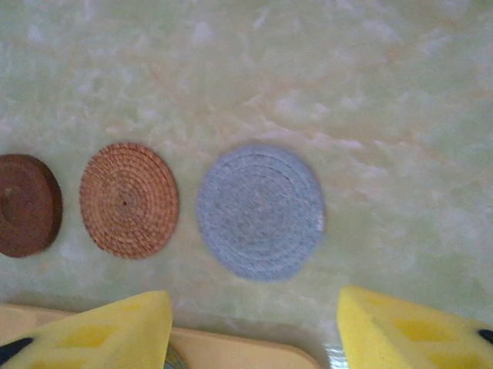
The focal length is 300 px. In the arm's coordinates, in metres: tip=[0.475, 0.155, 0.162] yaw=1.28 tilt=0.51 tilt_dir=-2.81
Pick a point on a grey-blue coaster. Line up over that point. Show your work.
Grey-blue coaster: at (260, 199)
Going straight down, the gripper lands at: (310, 226)
Offset right in the image ~ -0.039 m
Offset up in the image ~ 0.021 m
Image right, in the arm's axes = (cos(yaw), sin(yaw)) = (cos(1.28), sin(1.28)) = (0.287, 0.958)
Image up, in the arm's axes = (-sin(yaw), cos(yaw)) = (-0.958, 0.287)
Move = offset right * image right + offset up * image up = -0.039 * (0.287, 0.958) + 0.021 * (-0.958, 0.287) = (-0.031, -0.031) m
Goal = tip + move = (0.475, 0.155) + (-0.031, -0.031) = (0.444, 0.124) m
Length of the move = sqrt((-0.031)**2 + (-0.031)**2) = 0.044 m
Lined up already (within 0.02 m)? 0.044 >= 0.02, so no
